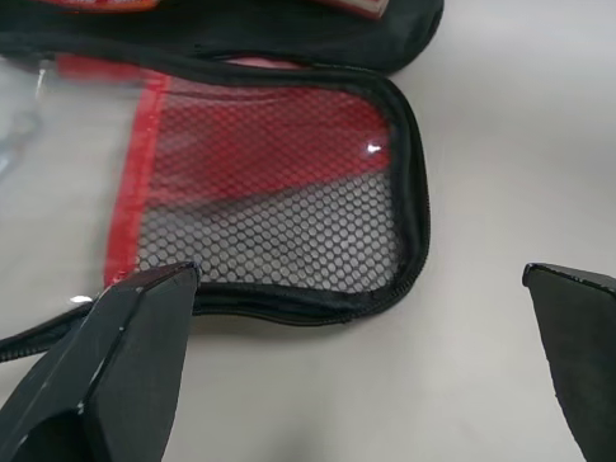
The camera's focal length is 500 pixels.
Prompt: I want to know how far the surface at (178, 204) is from the surface at (294, 199). Give it in centimeters. Leave out the unit.
Response: 4.5

Prompt: what is distance of the surface at (337, 109) to the camera
Give it in centimeters. Leave out the unit.
Response: 22.5

Prompt: What depth does the camera see the surface at (390, 36) at? Give it in centimeters. Leave out the unit.
Response: 26.2

Prompt: Distance between the surface at (126, 59) and the surface at (266, 307) please
Give it in centimeters. Leave out the unit.
Response: 15.2

Prompt: Along the viewing direction, how far away is the surface at (126, 59)? Give it in centimeters. Leave out the unit.
Response: 24.8

Prompt: Give me the depth of the surface at (437, 202). Give it in centimeters. Leave out the unit.
Response: 21.8

Prompt: In this picture, how far from the camera is the surface at (178, 204)? Give it in centimeters. Leave out the unit.
Response: 19.8

Prompt: Estimate depth: the surface at (266, 307). Give it in centimeters. Leave out the unit.
Response: 17.6

